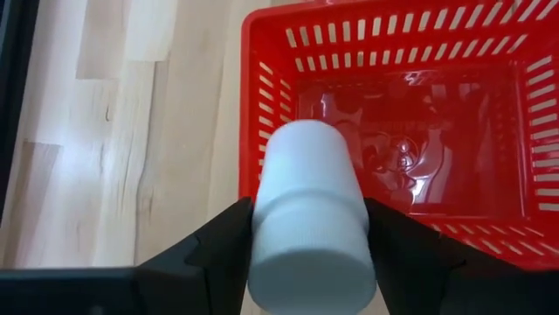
From the end effector fingertips to the pill bottle at pixel (307, 220) it is 34 mm.
